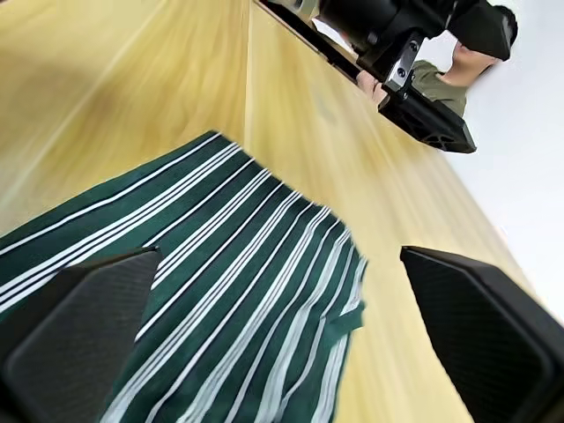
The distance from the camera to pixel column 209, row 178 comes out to 24 cm.
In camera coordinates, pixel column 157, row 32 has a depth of 32 cm.
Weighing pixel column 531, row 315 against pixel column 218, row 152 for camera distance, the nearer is pixel column 531, row 315.
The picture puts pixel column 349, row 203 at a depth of 37 cm.
